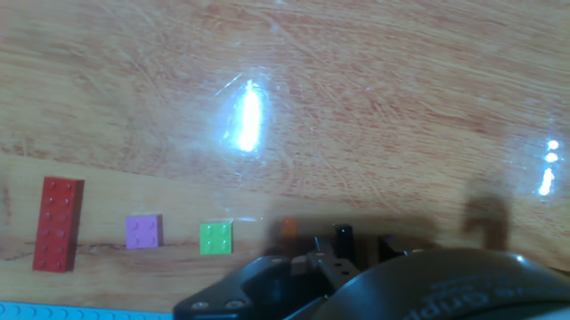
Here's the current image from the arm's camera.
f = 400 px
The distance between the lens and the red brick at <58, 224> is 21 cm.
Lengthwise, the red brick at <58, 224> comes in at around 5 cm.
